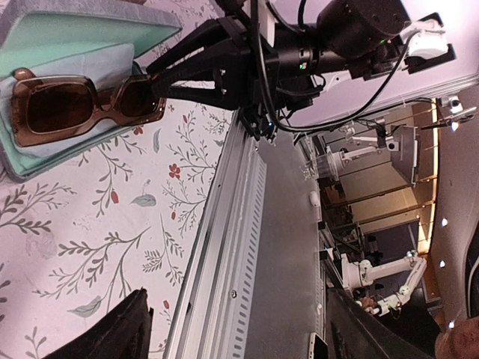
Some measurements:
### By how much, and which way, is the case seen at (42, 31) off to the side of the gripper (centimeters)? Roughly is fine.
left 11cm

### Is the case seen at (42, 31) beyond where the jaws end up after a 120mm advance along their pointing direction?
nope

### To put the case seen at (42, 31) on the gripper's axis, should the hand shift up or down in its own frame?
up

